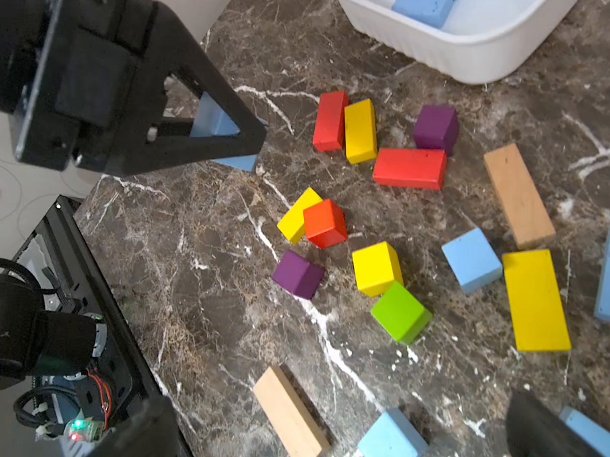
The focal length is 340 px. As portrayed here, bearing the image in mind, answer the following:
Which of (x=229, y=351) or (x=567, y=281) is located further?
(x=229, y=351)

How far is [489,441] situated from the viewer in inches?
8.31

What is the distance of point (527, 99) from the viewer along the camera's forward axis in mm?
267

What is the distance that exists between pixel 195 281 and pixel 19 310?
0.520 feet

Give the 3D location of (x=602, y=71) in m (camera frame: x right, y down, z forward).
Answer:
(0.238, -0.118, 0.243)

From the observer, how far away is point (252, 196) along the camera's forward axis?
397 mm

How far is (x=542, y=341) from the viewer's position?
0.656 feet

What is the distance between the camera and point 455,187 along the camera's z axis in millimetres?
276

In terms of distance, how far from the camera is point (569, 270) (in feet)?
0.707

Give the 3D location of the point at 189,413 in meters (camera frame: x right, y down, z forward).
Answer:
(-0.108, 0.165, 0.343)

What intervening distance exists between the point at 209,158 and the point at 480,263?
0.596 ft

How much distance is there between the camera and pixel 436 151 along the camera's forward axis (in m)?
0.280

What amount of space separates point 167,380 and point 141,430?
0.318 metres

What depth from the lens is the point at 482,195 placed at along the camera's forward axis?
262 mm

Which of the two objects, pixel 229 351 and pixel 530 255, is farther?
pixel 229 351

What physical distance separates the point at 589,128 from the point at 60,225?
71.4 cm

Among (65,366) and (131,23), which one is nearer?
(131,23)

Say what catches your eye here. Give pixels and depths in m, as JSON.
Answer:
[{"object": "tub", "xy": [485, 49], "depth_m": 0.245}]
